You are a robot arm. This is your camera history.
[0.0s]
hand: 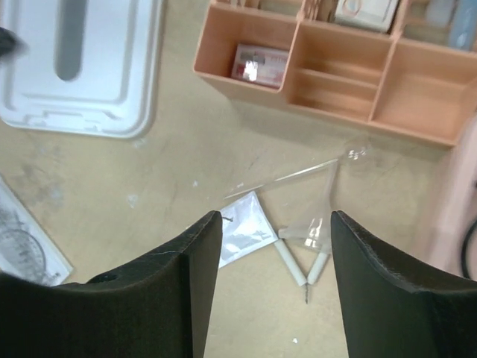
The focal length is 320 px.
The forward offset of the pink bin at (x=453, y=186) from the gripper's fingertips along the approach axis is 1.6 in.
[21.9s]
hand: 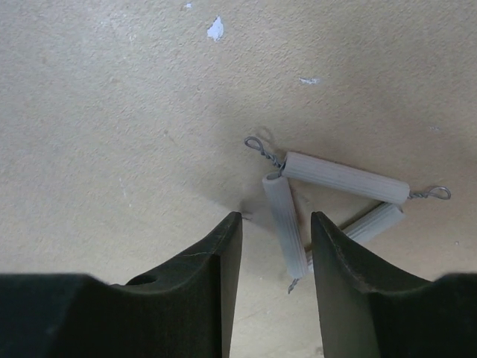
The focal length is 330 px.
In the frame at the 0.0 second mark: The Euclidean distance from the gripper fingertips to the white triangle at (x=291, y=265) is 8.4 in.
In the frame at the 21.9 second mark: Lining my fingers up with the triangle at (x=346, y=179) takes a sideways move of 1.2 in to the right.
